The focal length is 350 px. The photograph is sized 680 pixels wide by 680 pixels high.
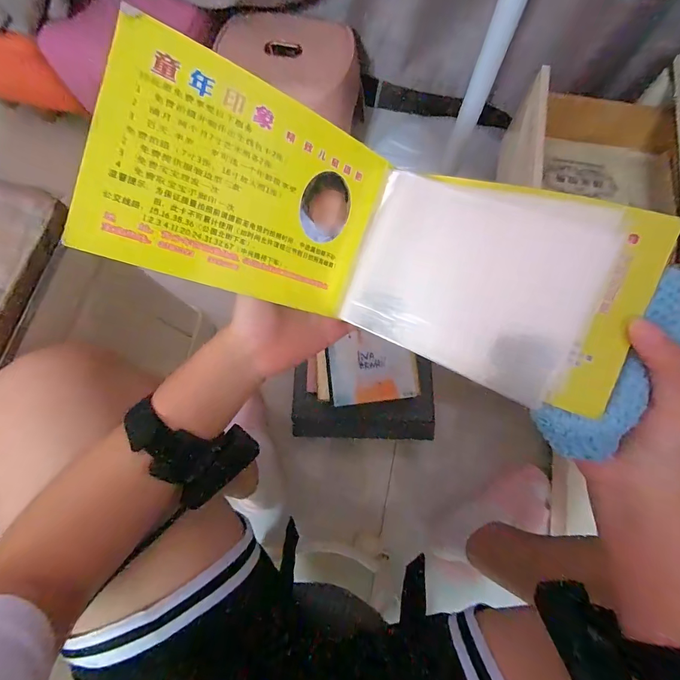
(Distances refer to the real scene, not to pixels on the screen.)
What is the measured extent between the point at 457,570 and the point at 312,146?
27.01 inches

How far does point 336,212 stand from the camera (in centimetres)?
24.6

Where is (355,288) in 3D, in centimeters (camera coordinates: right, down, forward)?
(1.1, -3.9, 25.6)

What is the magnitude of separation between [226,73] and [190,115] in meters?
0.032

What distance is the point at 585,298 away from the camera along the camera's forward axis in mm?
210

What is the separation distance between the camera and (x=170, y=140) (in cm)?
18.7

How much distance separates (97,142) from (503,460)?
70.7 cm

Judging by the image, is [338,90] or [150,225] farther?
[338,90]

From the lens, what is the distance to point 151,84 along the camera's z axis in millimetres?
178

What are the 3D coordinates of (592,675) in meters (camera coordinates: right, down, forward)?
(0.169, 0.223, 0.249)

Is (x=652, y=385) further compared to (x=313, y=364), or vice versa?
(x=313, y=364)

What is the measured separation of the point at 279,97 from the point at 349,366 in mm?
416

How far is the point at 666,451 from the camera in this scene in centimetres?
21.4

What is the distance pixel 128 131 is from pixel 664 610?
1.362 ft

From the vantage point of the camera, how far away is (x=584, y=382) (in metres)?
0.212

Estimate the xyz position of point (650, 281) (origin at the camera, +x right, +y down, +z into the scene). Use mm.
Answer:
(178, -35, 201)

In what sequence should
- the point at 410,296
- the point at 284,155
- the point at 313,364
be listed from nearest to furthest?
1. the point at 284,155
2. the point at 410,296
3. the point at 313,364

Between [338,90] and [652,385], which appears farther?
[338,90]

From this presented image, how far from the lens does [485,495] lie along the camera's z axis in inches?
25.72

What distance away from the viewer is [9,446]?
11.66 inches

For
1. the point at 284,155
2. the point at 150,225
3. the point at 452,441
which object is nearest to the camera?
the point at 150,225

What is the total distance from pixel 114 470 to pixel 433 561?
571mm

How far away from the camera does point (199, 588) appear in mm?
334
